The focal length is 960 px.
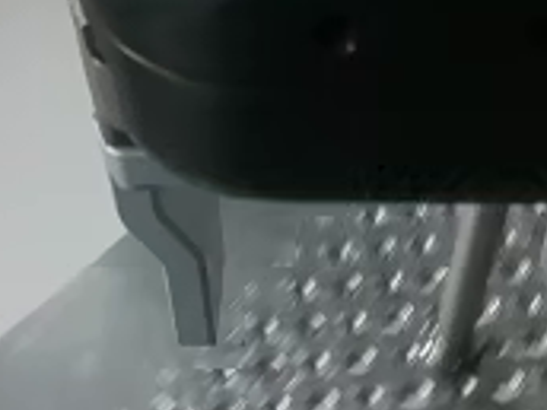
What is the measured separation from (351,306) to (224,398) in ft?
0.168

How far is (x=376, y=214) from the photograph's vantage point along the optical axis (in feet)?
1.084

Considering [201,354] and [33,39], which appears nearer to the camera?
[201,354]

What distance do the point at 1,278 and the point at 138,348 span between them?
56mm

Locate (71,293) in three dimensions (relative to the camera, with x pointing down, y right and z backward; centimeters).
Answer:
(2.8, -6.4, -30.9)

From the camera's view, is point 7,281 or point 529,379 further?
point 7,281

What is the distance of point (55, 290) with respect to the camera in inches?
12.51

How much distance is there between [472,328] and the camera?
10.89 inches

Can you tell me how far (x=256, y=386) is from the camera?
0.287 meters

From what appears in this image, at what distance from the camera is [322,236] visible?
32.4cm

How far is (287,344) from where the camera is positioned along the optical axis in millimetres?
297

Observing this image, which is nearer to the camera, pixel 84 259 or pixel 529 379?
pixel 529 379

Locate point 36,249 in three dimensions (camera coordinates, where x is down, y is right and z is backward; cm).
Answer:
(1.5, -7.9, -32.8)

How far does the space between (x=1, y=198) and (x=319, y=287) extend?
0.117 m

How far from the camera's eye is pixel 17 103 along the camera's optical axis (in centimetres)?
37.3

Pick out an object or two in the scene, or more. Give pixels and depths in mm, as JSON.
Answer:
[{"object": "upright post", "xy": [469, 281], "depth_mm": 257}]

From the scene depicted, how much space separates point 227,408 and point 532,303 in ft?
0.338

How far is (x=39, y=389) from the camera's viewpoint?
288mm
